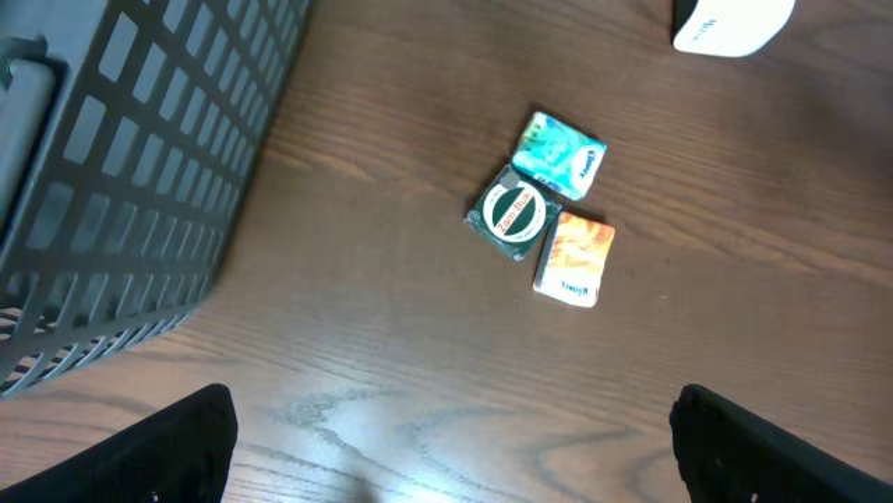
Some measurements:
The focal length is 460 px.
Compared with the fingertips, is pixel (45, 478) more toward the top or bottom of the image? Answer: bottom
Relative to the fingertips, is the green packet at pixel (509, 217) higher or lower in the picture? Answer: higher
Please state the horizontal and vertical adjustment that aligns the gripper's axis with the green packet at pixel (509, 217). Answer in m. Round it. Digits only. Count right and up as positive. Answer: +0.05, -0.08
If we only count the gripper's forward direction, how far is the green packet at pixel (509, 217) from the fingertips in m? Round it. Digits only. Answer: 0.30
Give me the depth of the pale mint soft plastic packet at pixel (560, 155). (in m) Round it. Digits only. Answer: 0.40
